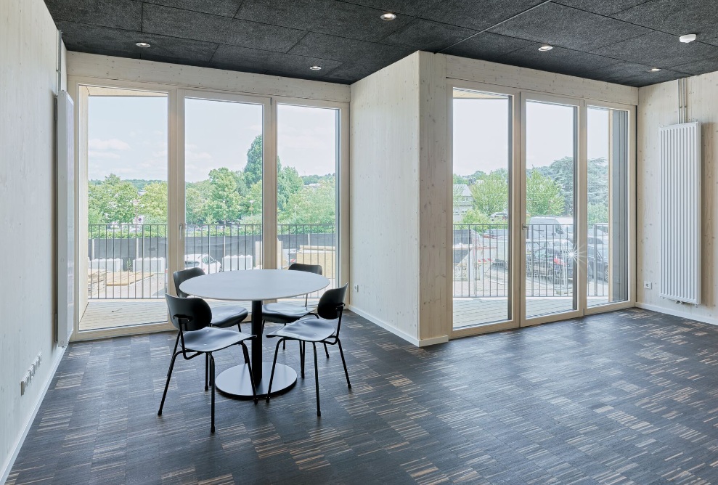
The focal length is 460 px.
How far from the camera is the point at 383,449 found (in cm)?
253

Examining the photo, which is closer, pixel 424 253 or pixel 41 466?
pixel 41 466

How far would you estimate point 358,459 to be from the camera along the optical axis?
7.95ft

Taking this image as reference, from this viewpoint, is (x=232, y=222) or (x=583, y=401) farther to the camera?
(x=232, y=222)

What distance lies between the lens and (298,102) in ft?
17.9

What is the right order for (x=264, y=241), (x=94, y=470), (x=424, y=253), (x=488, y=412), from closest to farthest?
(x=94, y=470) → (x=488, y=412) → (x=424, y=253) → (x=264, y=241)

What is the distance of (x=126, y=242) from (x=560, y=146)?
16.6 ft

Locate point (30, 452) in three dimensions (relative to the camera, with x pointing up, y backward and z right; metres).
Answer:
(-1.12, -2.48, -1.76)

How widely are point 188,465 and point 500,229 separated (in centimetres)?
380

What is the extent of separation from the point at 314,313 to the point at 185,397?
118cm

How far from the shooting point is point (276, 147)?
17.6ft

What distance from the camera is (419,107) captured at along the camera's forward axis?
437 cm

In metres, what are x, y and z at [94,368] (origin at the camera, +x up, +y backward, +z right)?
(-1.03, -3.78, -2.15)

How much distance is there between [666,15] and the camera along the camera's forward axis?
354cm

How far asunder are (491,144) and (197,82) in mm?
3203

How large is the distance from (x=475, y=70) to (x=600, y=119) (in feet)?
6.87

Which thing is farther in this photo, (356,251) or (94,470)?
(356,251)

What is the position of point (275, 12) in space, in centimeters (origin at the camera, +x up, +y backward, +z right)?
(174, -351, -63)

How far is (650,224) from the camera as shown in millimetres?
5844

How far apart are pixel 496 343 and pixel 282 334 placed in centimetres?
231

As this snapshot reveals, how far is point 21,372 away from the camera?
2656 millimetres

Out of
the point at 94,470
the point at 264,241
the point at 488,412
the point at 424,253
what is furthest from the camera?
the point at 264,241

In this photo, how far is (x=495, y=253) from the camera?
5.04 m
